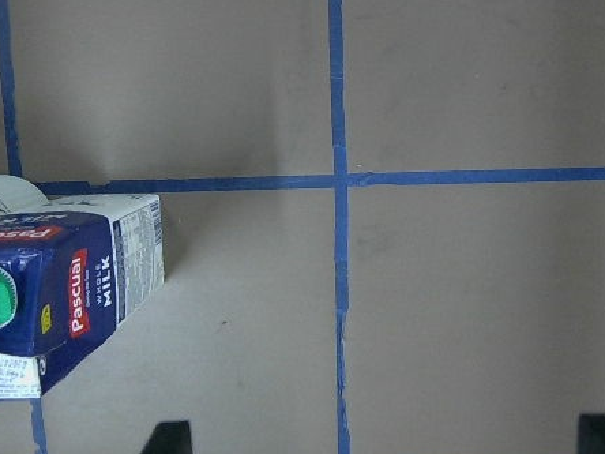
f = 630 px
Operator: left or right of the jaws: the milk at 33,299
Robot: Left.
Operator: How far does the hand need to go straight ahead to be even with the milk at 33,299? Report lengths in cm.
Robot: 13.3cm.
